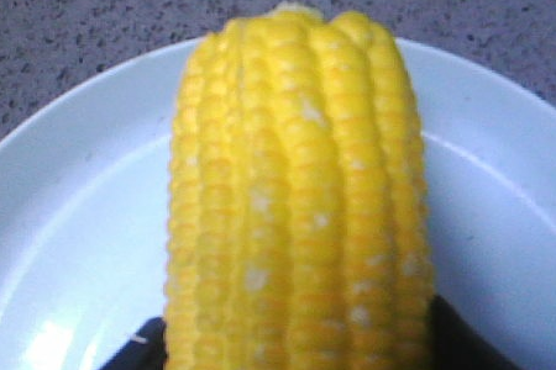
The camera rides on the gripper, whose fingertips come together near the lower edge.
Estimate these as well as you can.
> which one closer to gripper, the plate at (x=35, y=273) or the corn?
the corn
